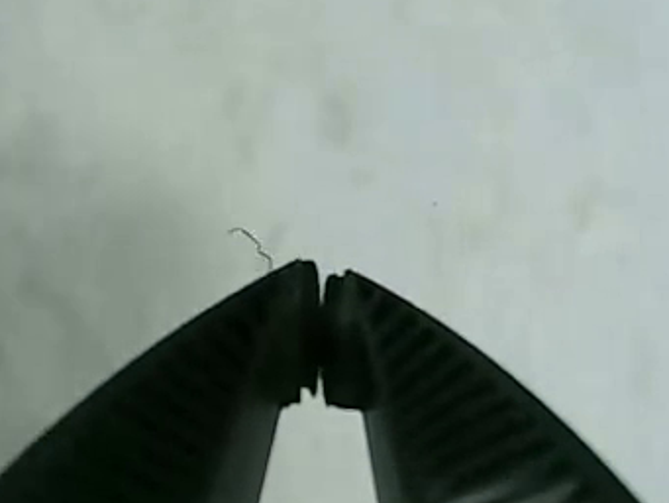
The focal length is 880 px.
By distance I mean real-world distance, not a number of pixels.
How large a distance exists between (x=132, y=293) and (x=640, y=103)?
12.4 cm

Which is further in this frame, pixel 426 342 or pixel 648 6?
pixel 648 6

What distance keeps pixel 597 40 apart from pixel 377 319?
0.398ft

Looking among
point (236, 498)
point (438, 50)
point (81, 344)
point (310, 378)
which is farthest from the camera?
point (438, 50)

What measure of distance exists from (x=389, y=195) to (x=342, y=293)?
6.9 centimetres

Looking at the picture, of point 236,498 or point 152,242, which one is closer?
point 236,498

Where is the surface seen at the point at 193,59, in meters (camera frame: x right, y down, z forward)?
(-0.032, -0.043, 0.196)

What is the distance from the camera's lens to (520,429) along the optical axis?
98 millimetres

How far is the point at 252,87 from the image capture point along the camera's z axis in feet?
0.643

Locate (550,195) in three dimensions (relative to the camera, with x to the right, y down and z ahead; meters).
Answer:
(0.049, -0.013, 0.196)

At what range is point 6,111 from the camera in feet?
0.619

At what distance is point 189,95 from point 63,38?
3.0 centimetres

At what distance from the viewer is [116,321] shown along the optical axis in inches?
7.11

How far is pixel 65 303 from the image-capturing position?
0.592 ft

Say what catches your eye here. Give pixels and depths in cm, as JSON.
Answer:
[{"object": "tiny curled fibre", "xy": [252, 238], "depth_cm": 18.7}]

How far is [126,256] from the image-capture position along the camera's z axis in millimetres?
184

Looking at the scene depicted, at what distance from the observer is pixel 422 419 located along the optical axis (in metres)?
0.102

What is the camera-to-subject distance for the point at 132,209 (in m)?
0.186
